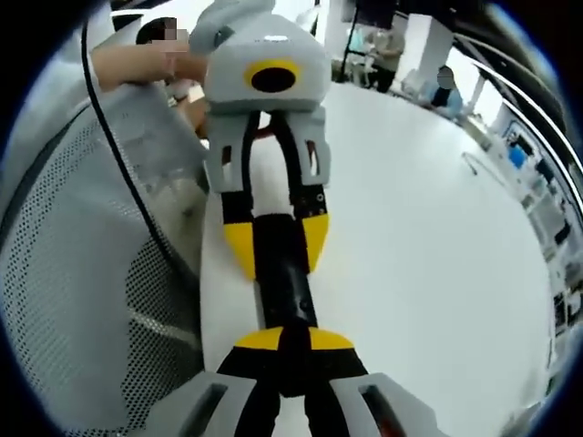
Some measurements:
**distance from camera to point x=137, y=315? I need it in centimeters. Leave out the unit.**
12.6

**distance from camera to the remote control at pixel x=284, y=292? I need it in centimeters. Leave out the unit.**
13.6

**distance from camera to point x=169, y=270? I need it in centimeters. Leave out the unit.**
16.8

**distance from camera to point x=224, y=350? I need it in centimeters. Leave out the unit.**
12.3

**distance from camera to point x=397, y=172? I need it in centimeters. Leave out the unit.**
25.4

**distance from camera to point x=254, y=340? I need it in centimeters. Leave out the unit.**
8.5

